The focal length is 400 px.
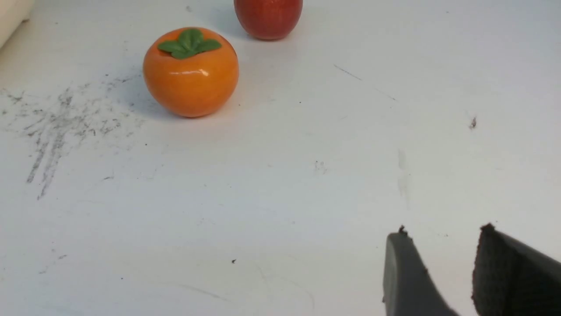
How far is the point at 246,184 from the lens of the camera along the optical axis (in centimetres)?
30.3

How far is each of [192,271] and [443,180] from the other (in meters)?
0.198

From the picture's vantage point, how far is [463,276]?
247 millimetres

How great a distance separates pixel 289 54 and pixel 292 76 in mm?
48

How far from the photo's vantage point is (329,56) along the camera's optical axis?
1.487ft

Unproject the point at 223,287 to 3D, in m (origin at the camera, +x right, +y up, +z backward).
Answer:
(-0.040, -0.074, -0.240)

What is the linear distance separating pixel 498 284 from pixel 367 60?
1.250 ft

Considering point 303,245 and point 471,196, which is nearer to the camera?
point 303,245

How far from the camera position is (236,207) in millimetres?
286

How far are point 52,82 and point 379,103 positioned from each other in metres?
0.331

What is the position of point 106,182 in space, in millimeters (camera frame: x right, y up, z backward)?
(-139, -13, -303)

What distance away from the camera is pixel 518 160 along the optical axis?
326 millimetres

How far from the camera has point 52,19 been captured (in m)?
0.520

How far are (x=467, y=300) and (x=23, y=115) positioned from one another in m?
0.394

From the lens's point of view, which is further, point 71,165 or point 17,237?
point 71,165

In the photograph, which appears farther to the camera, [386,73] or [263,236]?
[386,73]

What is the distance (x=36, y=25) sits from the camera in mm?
508

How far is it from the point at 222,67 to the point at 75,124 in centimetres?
14.4

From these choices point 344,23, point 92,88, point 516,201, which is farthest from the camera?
point 344,23

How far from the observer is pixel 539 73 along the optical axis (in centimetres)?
42.7

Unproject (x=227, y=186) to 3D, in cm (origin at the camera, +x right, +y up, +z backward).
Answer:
(-4.7, -1.6, -30.2)

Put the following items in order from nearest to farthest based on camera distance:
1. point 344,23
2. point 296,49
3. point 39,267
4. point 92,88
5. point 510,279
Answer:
point 510,279
point 39,267
point 92,88
point 296,49
point 344,23

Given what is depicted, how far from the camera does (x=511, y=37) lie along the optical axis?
19.29 inches
